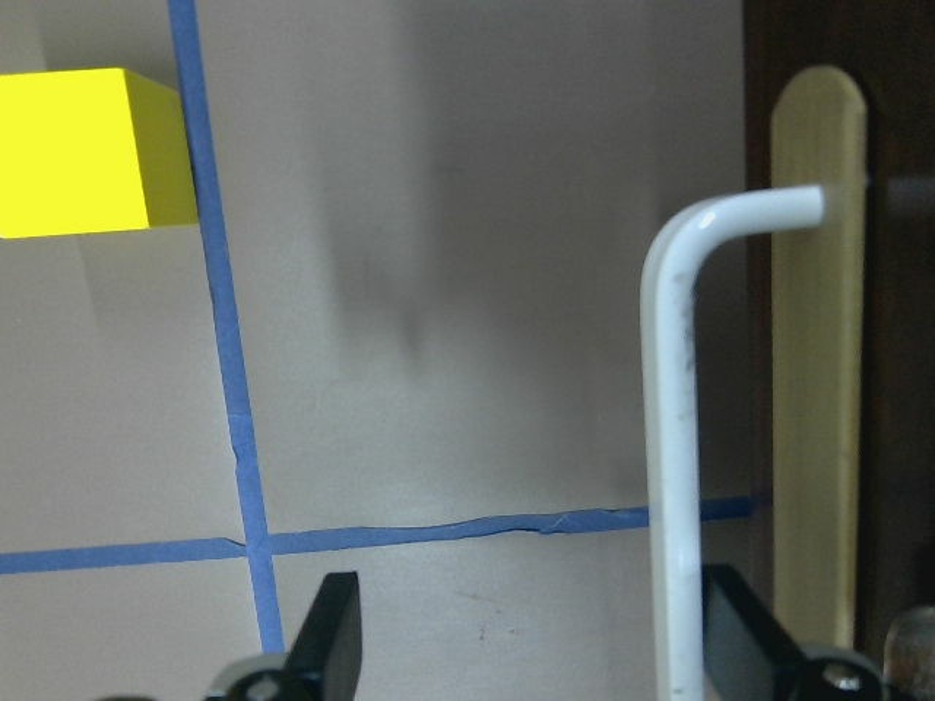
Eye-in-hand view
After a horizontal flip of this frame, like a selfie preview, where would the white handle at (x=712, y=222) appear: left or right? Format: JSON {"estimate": "left"}
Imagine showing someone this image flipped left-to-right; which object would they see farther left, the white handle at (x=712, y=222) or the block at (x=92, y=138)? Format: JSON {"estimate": "the white handle"}
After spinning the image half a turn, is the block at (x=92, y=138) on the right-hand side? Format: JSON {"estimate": "yes"}
